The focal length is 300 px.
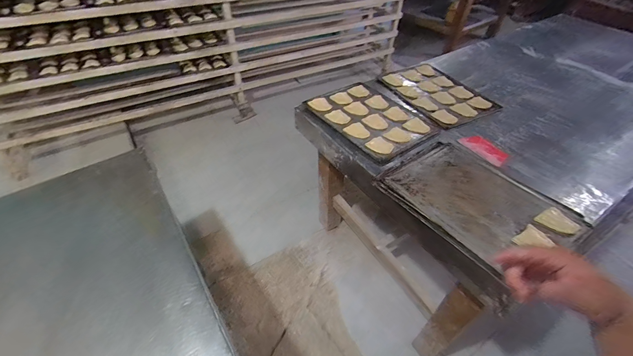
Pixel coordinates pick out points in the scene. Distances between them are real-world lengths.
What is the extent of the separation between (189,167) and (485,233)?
245.5 centimetres

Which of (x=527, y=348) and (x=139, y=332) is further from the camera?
(x=527, y=348)

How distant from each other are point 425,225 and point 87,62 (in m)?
2.146

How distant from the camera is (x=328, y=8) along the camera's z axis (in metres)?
2.553

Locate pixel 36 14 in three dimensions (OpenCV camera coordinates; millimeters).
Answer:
(-1421, -831, 1506)

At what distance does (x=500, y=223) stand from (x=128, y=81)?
2.325 meters

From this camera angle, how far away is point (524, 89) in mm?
1289

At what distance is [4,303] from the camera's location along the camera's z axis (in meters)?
0.661

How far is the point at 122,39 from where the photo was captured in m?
1.843

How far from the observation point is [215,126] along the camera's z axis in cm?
261.5

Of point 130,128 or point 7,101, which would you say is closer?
point 7,101

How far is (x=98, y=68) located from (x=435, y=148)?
204.6 cm

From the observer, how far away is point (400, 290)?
1.687m

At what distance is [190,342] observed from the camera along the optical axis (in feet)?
1.880

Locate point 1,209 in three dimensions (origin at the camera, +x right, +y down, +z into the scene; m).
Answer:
(-0.866, 0.087, 0.815)

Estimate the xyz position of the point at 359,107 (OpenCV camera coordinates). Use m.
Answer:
(0.177, -0.289, 1.218)

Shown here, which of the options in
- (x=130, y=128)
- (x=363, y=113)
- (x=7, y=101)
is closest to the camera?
(x=363, y=113)

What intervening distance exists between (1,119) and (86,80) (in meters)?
0.514

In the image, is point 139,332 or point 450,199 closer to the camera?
point 139,332

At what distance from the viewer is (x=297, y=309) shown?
145.7 cm

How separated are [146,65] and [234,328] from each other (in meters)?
1.762

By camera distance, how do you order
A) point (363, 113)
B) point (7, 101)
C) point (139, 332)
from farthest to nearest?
point (7, 101)
point (363, 113)
point (139, 332)

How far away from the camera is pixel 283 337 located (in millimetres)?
1371
